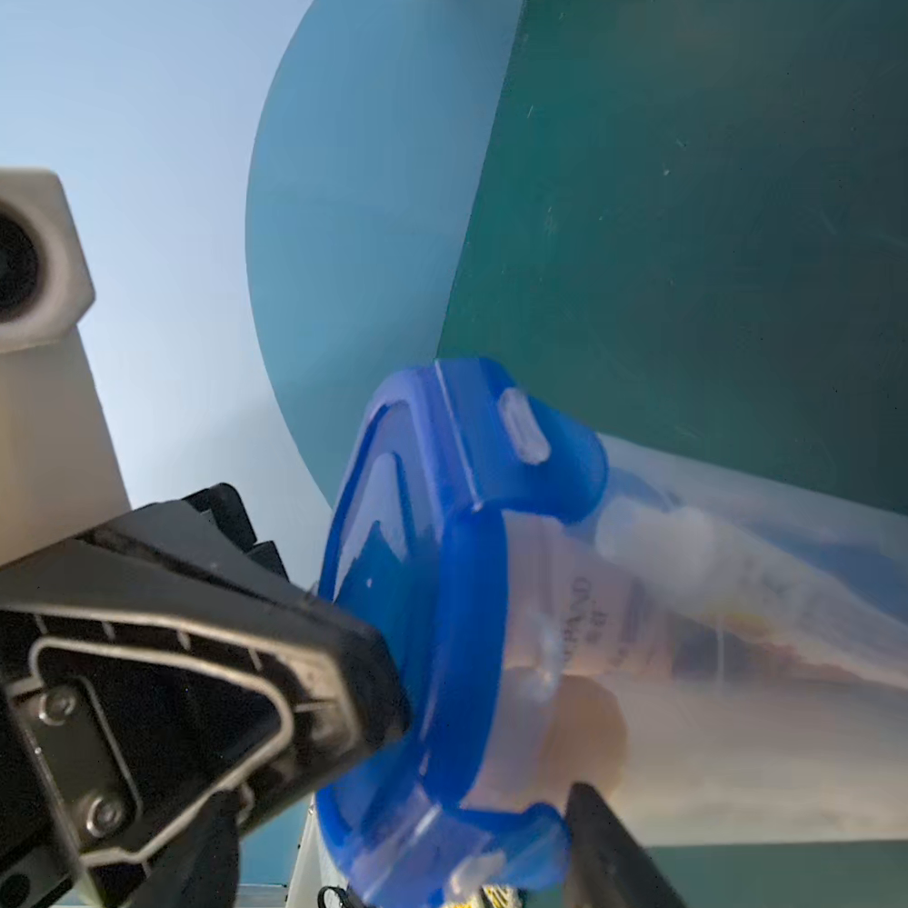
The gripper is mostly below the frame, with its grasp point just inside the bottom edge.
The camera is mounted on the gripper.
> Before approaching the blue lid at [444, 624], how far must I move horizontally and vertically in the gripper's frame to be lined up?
Right by 7 millimeters and up by 33 millimeters.
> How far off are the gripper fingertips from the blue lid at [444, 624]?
Approximately 34 millimeters.
